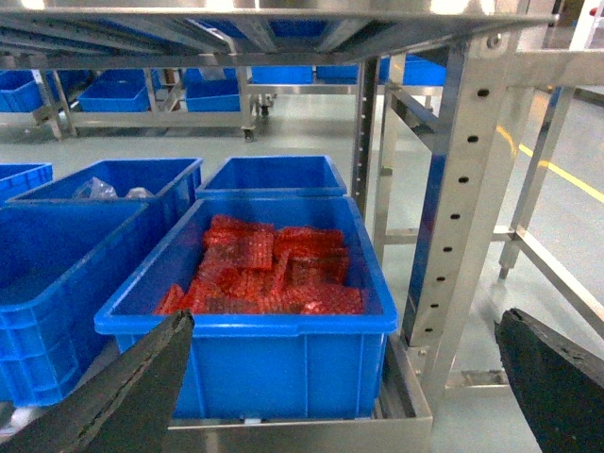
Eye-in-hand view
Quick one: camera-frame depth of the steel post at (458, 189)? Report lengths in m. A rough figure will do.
Approximately 0.45 m.
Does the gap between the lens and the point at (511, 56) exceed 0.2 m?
Yep
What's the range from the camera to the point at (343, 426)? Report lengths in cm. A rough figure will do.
Depth: 48 cm.
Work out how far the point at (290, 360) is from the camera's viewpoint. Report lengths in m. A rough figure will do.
It's roughly 0.46 m from the lens.
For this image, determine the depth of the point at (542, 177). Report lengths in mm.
Estimated at 1133 mm.
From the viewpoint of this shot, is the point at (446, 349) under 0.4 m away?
Nope
